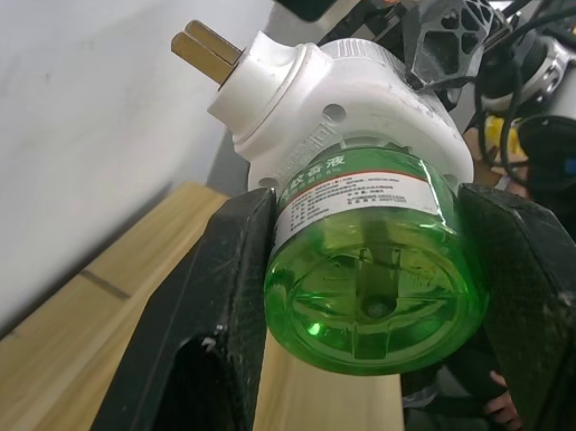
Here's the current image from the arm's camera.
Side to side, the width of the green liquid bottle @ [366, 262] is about 1.4 in.
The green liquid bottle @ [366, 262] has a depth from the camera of 3.1 in.
